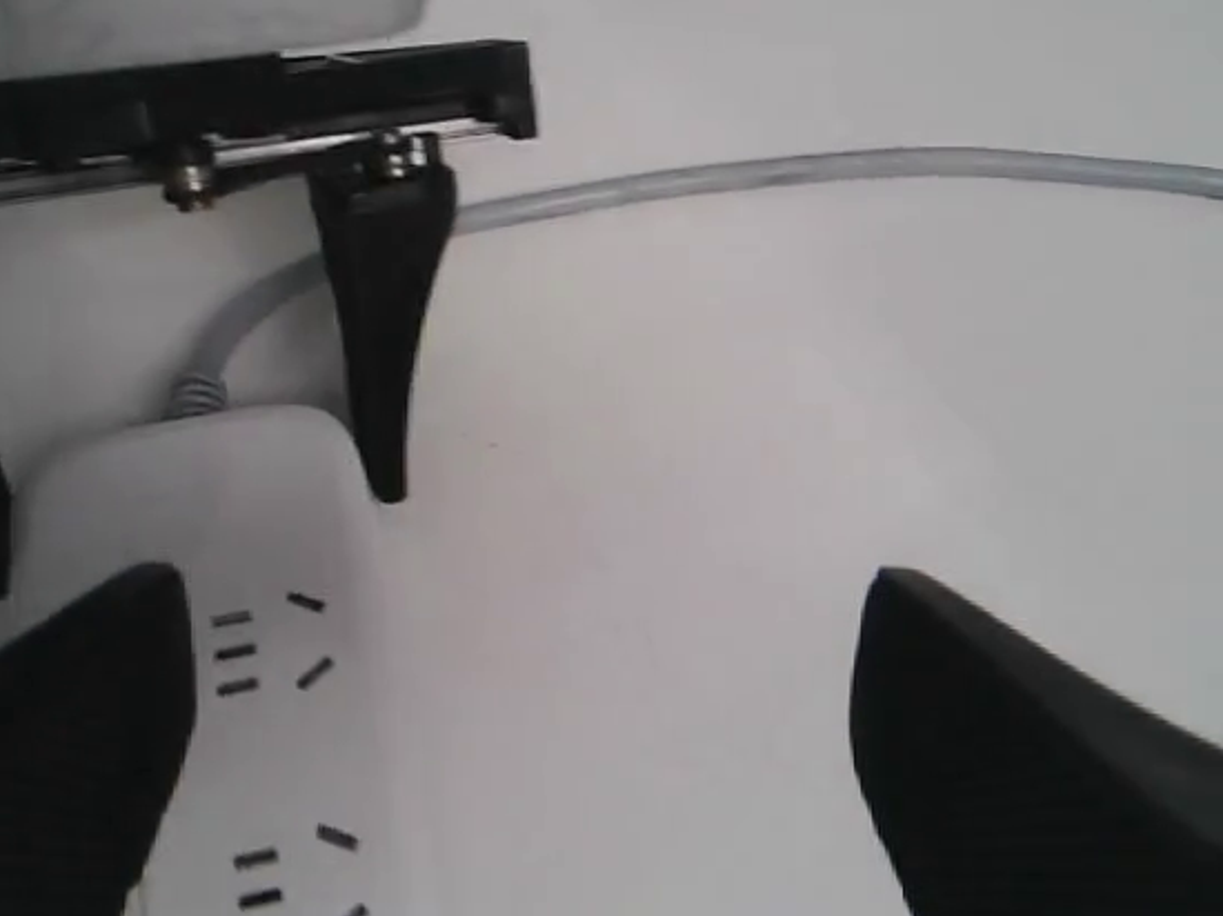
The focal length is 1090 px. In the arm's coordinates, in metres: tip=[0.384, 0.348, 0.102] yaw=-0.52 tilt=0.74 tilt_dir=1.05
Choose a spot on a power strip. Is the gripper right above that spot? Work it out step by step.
Power strip: pixel (272, 874)
Spot straight below the gripper: (500, 768)
Gap right in the picture ≈ -0.041 m
Gap up in the picture ≈ -0.020 m
Picture right, in the arm's axes = (cos(yaw), sin(yaw)) = (cos(-0.52), sin(-0.52)) = (0.868, -0.497)
Picture up, in the arm's axes = (-sin(yaw), cos(yaw)) = (0.497, 0.868)
Move = gap right * picture right + gap up * picture up = -0.041 * (0.868, -0.497) + (-0.020) * (0.497, 0.868) = (-0.046, 0.003) m
Goal = tip + move = (0.384, 0.348) + (-0.046, 0.003) = (0.338, 0.351) m
Distance to move = sqrt((-0.046)^2 + 0.003^2) = 0.046 m
Lined up (within 0.02 m)? 0.046 >= 0.02, so no
